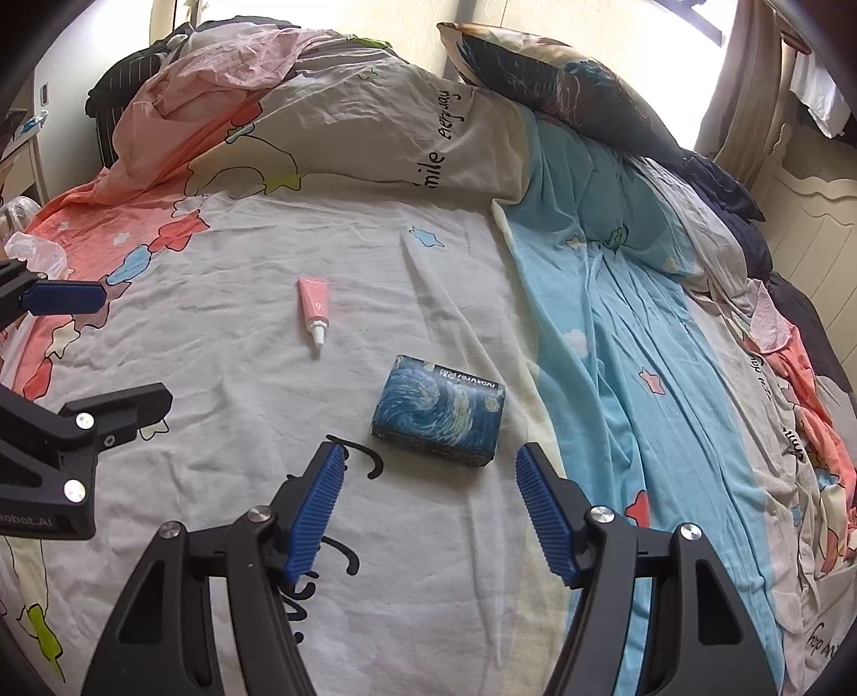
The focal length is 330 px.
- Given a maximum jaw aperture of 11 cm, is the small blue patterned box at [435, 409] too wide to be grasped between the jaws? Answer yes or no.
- No.
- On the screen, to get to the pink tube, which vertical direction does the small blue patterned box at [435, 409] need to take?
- Up.
